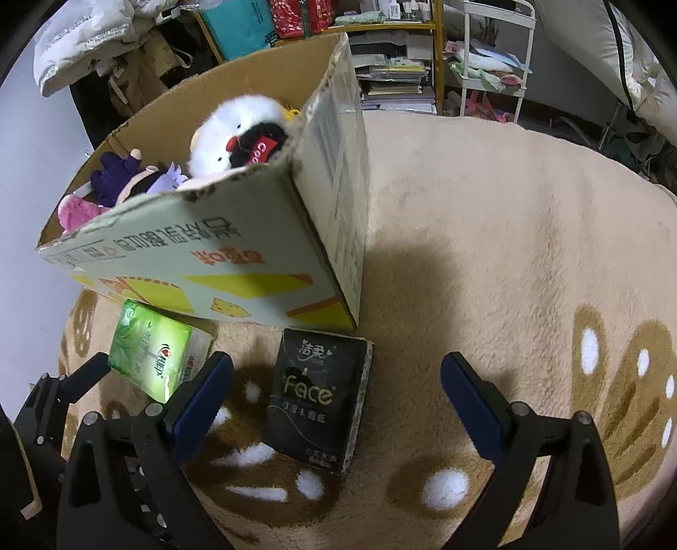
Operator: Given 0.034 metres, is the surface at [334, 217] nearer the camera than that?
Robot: No.
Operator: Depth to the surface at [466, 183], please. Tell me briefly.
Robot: Depth: 0.17 metres.
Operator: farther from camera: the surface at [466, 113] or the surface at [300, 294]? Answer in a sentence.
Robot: The farther one is the surface at [466, 113].
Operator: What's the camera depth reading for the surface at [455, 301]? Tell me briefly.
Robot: Close to 0.14 metres.
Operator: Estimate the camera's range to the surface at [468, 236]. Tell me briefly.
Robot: Depth: 0.15 metres.
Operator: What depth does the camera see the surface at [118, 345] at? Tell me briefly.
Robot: Roughly 0.13 metres.
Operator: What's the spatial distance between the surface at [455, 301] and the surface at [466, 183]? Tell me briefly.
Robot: About 0.10 metres.
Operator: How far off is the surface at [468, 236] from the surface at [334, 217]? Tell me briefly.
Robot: About 0.11 metres apart.
